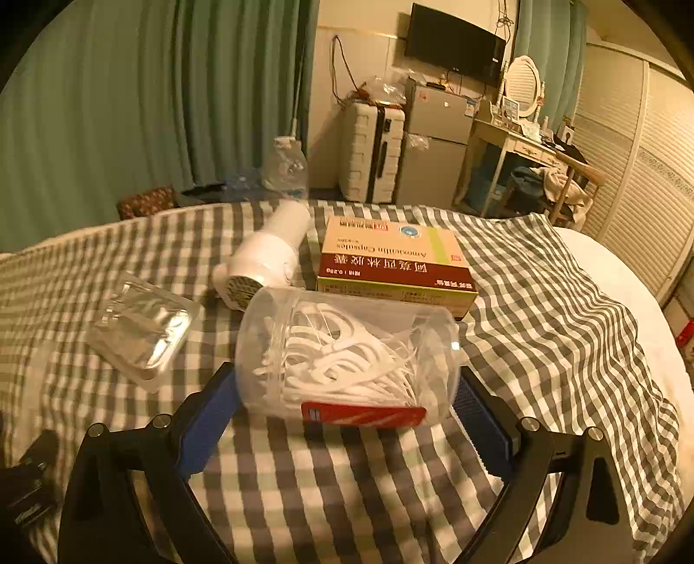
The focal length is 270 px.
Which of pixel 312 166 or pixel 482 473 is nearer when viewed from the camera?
pixel 482 473

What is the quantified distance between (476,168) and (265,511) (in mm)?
2041

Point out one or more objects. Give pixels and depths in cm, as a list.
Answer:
- white bottle (268,256): 15.5 cm
- jar (347,355): 10.0 cm
- medicine box (394,264): 16.8 cm
- checked cloth (303,477): 10.3 cm
- foil blister pack (142,329): 13.9 cm

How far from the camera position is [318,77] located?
49.02 inches

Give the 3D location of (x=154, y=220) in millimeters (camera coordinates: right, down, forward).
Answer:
(-190, -70, 208)

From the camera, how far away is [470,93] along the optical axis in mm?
1329

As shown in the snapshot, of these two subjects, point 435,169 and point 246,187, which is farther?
point 435,169

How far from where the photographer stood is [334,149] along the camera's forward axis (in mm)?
1575

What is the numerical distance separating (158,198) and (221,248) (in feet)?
4.638

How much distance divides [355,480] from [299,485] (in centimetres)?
2.7

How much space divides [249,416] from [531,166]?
188.8 centimetres

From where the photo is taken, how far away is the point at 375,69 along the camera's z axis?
4.019 ft

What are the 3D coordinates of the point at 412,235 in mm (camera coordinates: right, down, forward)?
(50, -42, 194)

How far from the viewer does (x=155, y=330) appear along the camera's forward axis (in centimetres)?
14.0

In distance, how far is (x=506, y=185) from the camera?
135.8cm

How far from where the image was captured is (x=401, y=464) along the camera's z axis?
0.366 feet

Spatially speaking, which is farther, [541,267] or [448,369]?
[541,267]

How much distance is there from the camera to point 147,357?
0.128 m
